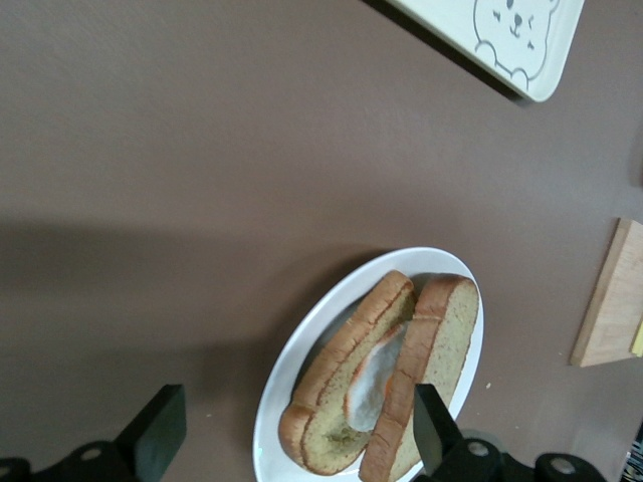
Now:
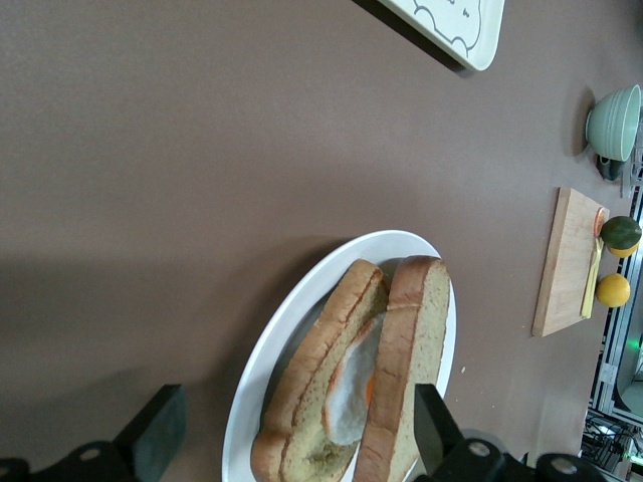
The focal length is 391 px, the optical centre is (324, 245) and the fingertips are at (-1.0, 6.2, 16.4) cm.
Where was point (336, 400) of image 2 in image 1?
[357, 390]
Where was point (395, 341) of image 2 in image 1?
[415, 347]
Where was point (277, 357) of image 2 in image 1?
[312, 345]
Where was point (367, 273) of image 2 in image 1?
[398, 284]
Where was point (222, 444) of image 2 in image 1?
[257, 409]
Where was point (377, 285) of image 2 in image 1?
[407, 295]
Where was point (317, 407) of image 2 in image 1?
[340, 393]
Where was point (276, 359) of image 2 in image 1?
[311, 346]
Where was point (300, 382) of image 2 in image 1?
[328, 369]
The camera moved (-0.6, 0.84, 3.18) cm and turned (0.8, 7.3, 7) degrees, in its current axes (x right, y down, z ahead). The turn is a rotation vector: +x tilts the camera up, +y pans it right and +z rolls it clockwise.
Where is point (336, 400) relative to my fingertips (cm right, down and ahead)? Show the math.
In image 1: (357, 390)
Lens distortion: small
Corrected for the turn = (357, 390) rotated by (-0.8, -7.3, -7) degrees = (325, 393)
Shift in x = 325 - 336 = -11 px
Pixels from centre = 325 - 324 = 1 px
Depth = (focal length * move right - pixels from centre * move ahead) / shift = (391 * (-0.6) - 1 * 3.18) / (-11) = (-234.6 - 3.18) / (-11) = -237.78 / (-11) = 21.6 cm
Right of the camera = (x - centre x) * depth / focal length = (336 - 324) * 21.6 / 391 = 0.7 cm
Down from the camera = (y - centre y) * depth / focal length = (400 - 245) * 21.6 / 391 = 8.6 cm
Offset = (right, down, depth) - fingertips = (0.7, 8.6, 21.6) - (-1.0, 6.2, 16.4) = (1.7, 2.4, 5.2) cm
Is that point where the fingertips would close? no
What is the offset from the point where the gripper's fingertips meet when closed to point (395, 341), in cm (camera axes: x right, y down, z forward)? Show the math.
In image 1: (415, 347)
Lens distortion: small
Corrected for the turn = (415, 347) rotated by (-0.8, -7.3, -7) degrees = (376, 342)
Shift in x = 376 - 395 = -19 px
Pixels from centre = 376 - 324 = 52 px
Depth = (focal length * move right - pixels from centre * move ahead) / shift = (391 * (-0.6) - 52 * 3.18) / (-19) = (-234.6 - 165.36) / (-19) = -399.96 / (-19) = 21.1 cm
Right of the camera = (x - centre x) * depth / focal length = (395 - 324) * 21.1 / 391 = 3.8 cm
Down from the camera = (y - centre y) * depth / focal length = (341 - 245) * 21.1 / 391 = 5.2 cm
Offset = (right, down, depth) - fingertips = (3.8, 5.2, 21.1) - (-1.0, 6.2, 16.4) = (4.8, -1.0, 4.7) cm
Is that point where the fingertips would close? no
